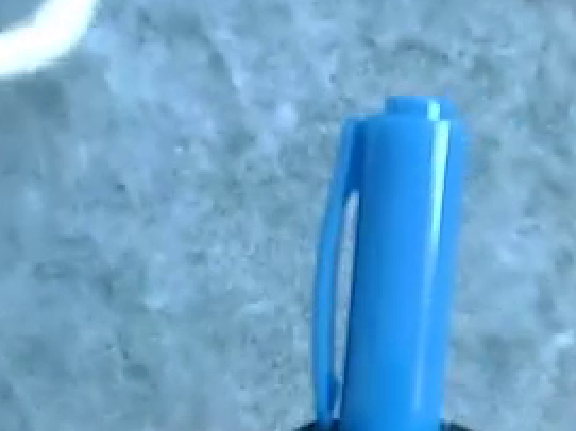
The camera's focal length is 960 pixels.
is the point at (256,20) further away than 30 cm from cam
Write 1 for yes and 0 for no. 0
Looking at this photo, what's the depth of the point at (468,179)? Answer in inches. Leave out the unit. 6.3
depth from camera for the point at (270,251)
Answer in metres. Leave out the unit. 0.165
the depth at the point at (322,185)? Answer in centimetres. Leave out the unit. 16.4
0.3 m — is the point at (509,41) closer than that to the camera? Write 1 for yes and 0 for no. 1
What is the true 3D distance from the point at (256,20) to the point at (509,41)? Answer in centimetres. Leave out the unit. 4.3
